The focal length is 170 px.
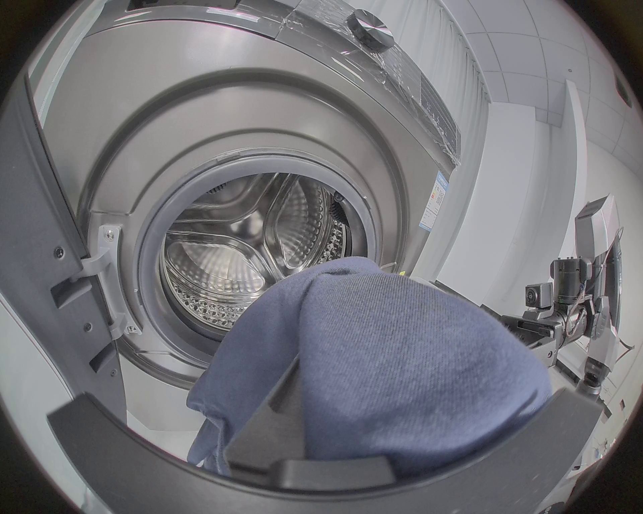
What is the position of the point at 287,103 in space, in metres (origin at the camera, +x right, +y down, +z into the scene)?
(-0.031, -0.140, 0.126)

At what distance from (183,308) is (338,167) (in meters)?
0.296

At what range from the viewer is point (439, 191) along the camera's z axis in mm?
289

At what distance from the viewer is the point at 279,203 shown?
448mm

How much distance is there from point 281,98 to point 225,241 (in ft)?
1.263

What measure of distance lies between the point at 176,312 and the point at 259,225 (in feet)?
0.969

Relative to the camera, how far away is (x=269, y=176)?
406 millimetres

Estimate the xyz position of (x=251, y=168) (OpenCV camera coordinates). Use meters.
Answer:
(-0.060, -0.076, 0.134)

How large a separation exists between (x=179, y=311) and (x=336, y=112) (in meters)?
0.328

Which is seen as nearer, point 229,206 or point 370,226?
point 370,226

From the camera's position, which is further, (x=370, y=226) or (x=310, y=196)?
(x=310, y=196)

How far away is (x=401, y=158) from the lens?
206mm

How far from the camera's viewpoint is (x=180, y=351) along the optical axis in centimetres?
16.9

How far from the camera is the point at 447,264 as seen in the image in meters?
2.024

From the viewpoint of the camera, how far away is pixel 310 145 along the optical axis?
0.509 feet

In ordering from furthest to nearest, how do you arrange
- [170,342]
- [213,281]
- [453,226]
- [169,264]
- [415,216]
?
[453,226]
[213,281]
[169,264]
[415,216]
[170,342]

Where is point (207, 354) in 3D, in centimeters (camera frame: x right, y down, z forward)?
(-16.2, 13.9, 20.0)

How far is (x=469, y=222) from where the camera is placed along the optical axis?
1787 mm

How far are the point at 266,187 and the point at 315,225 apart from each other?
211 mm

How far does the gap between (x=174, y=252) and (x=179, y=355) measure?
0.314m

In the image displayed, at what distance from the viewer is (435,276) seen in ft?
6.913

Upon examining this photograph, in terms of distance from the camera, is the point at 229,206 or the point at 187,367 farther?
the point at 229,206

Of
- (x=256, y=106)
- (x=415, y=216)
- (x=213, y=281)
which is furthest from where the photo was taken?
(x=213, y=281)
